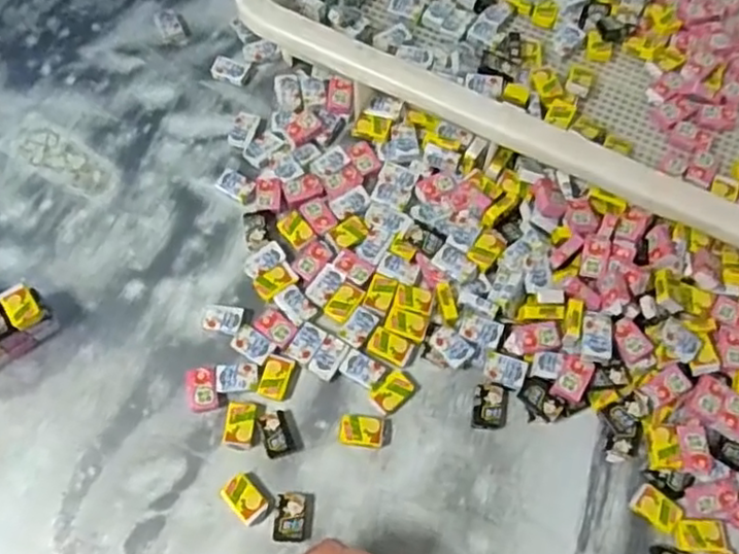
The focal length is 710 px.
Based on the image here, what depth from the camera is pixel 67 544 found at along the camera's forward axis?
0.40 metres

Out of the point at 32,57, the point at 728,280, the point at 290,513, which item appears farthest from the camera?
the point at 32,57

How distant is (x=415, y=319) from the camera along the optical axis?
1.497 ft

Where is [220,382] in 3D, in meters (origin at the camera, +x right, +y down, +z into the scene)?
(-0.092, 0.065, 0.434)

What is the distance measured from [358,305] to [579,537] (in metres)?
0.19

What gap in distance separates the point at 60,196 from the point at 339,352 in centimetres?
23.0

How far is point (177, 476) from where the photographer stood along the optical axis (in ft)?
1.37

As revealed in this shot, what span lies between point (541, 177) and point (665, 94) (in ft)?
0.39

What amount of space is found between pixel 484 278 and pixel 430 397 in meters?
0.09

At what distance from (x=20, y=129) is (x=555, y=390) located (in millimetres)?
418

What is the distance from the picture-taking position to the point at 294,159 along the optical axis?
19.81 inches

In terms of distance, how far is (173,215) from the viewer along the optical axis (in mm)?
493

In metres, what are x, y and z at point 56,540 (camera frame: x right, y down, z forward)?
(-0.178, 0.150, 0.402)

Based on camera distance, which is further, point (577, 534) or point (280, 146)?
point (280, 146)

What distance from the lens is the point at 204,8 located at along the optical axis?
571 mm

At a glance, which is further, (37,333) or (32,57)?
(32,57)

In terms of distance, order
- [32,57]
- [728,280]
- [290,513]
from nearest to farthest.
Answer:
1. [290,513]
2. [728,280]
3. [32,57]

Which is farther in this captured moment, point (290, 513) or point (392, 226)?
point (392, 226)

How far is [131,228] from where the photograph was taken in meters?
0.49

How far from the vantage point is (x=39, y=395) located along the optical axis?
0.44 metres

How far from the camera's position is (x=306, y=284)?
0.46 m

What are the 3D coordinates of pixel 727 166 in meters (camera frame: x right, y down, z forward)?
(0.248, -0.077, 0.490)

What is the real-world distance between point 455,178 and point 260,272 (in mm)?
151
